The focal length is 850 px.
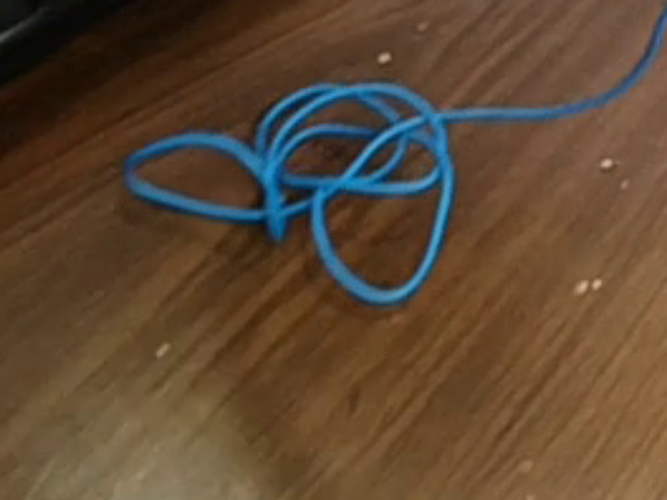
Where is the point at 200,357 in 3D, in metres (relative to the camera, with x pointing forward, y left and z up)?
(0.187, 0.030, -0.024)

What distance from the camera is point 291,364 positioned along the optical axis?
0.627 feet

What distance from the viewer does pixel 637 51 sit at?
0.949ft

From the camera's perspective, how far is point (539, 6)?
28.7cm

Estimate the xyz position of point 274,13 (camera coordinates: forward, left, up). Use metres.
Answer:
(0.251, 0.018, 0.072)

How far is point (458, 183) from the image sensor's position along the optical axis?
0.764ft

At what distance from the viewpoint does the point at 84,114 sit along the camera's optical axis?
0.214 m

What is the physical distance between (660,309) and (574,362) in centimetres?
3.7

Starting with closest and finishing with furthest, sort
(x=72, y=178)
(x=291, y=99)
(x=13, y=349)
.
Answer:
(x=13, y=349) → (x=72, y=178) → (x=291, y=99)

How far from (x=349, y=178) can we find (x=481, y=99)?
2.26 inches

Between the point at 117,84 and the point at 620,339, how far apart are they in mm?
152

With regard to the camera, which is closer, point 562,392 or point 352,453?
point 352,453

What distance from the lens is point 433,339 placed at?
0.204 metres

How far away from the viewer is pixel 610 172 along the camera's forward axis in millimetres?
251

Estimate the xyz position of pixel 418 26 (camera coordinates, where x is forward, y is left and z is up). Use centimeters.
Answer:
(26.5, -2.7, 7.2)

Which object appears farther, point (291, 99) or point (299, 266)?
point (291, 99)

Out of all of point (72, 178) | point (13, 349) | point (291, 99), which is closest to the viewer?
point (13, 349)

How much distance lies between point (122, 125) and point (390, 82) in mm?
80

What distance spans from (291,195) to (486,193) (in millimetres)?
56

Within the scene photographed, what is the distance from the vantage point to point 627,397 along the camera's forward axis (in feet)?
0.684

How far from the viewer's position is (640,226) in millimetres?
242

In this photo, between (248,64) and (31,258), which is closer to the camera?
(31,258)

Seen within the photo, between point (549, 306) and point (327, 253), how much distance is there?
0.200 feet
